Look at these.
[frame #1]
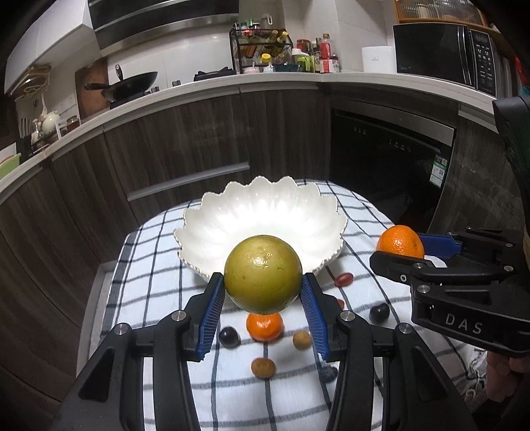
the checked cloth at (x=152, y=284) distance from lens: 30.7 cm
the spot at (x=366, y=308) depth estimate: 24.0 cm
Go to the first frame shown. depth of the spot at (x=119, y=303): 26.9 cm
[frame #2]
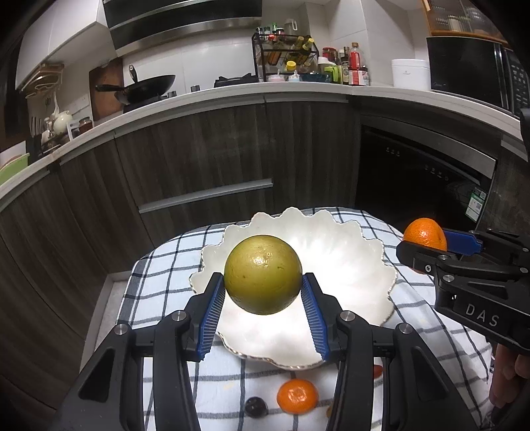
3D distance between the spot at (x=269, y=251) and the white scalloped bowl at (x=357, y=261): 25.0 cm
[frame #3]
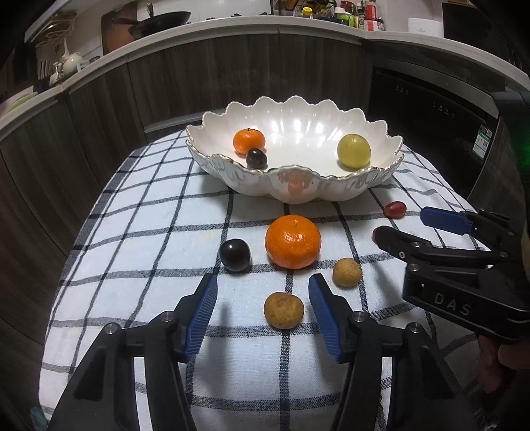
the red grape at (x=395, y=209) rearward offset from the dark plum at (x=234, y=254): 4.2 cm
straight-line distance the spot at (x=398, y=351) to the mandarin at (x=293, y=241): 10.2 cm
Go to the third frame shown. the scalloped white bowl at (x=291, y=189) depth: 16.2 cm
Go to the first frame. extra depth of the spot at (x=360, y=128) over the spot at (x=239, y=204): 21.6 cm
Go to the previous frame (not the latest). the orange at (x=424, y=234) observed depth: 11.6 cm
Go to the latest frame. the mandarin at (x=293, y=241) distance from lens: 14.4 cm
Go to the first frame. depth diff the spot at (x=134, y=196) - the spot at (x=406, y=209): 22.2 cm
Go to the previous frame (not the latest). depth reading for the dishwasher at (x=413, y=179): 51.7 cm
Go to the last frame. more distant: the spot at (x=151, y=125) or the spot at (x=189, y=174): the spot at (x=151, y=125)
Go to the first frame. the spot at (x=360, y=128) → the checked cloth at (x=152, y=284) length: 80.9 cm
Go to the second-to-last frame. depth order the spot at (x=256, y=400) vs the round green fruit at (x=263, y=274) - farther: the spot at (x=256, y=400)
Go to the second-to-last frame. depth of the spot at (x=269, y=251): 10.7 cm
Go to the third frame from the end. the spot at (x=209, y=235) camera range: 37.8 cm
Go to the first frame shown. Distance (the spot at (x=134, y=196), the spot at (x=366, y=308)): 93.7 cm
